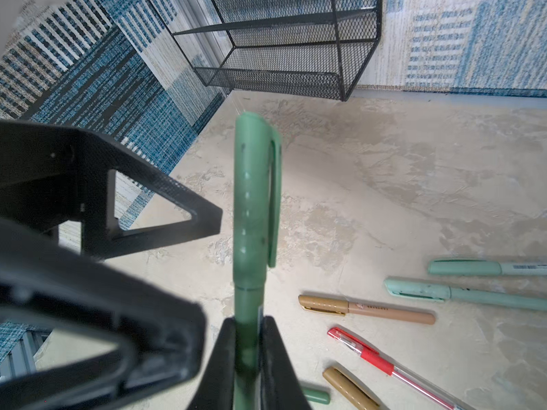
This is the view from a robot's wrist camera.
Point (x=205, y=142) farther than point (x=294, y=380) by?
47.3 cm

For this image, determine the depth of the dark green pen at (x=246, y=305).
8.3 cm

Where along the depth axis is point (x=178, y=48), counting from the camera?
52.5 cm

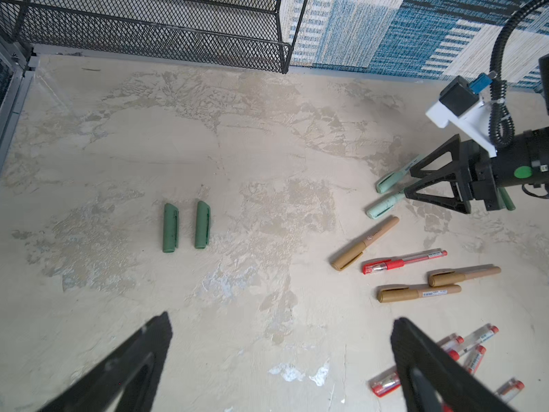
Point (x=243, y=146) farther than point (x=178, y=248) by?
7.0 cm

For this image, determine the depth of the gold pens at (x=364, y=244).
32.8 cm

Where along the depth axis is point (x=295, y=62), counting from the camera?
47.0 cm

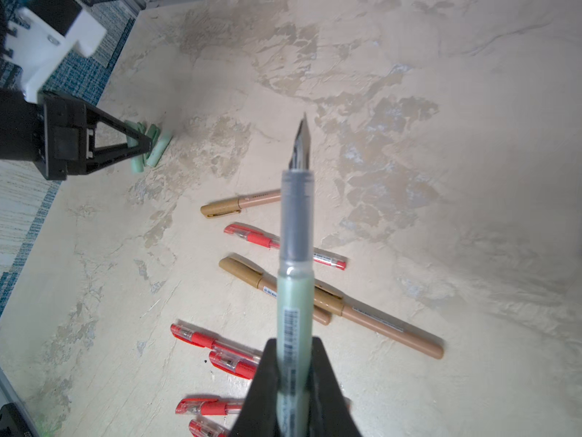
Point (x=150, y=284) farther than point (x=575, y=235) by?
15.9 cm

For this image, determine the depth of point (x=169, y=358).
29.7 cm

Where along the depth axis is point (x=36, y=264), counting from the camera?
46.8 cm

